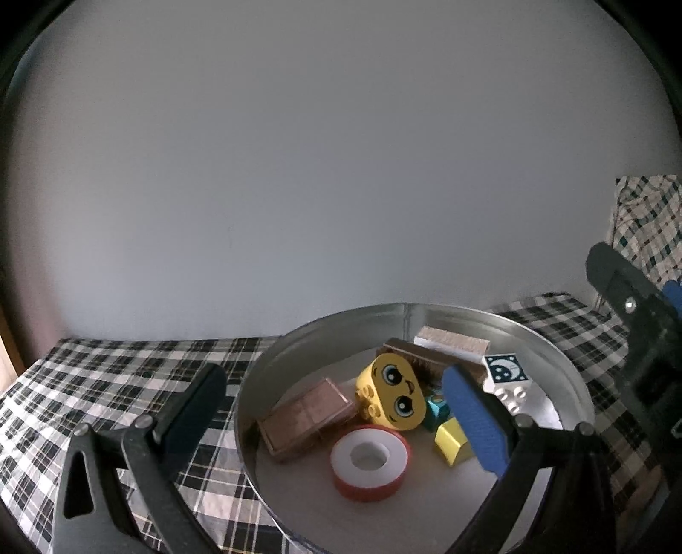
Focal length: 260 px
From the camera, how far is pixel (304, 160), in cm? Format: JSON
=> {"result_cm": 29.9}
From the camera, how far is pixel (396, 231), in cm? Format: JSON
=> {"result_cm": 33.7}
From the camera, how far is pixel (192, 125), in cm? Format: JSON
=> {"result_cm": 26.8}
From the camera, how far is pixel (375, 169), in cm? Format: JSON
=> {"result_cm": 30.6}
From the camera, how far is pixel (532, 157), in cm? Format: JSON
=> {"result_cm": 29.8}
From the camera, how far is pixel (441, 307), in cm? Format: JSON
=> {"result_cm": 27.3}
